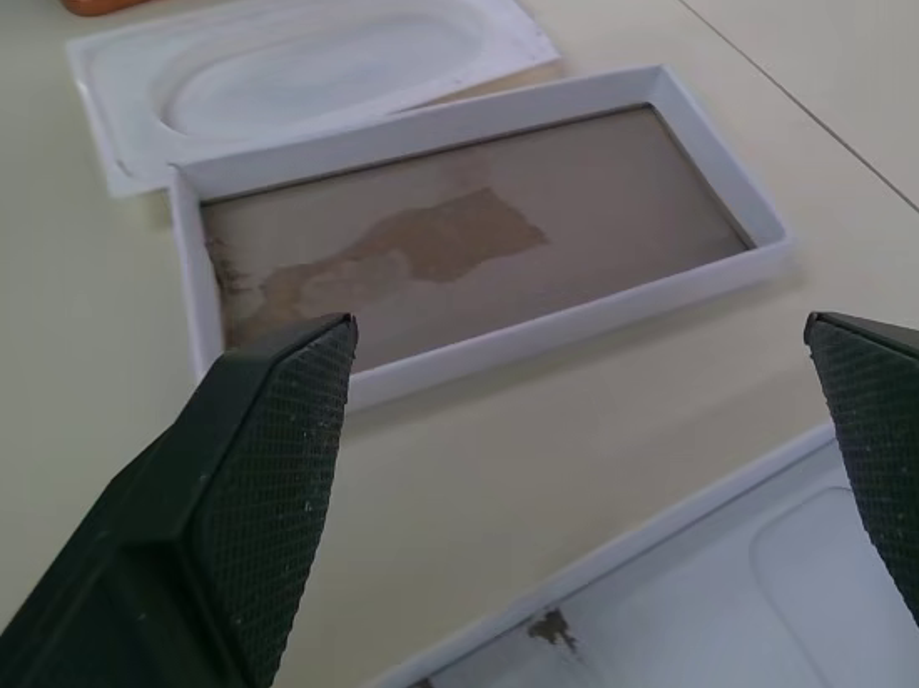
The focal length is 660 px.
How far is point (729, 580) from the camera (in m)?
0.164
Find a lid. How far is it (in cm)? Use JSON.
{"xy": [298, 64], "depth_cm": 27.7}
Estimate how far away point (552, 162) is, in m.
0.248
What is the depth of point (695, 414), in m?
0.191
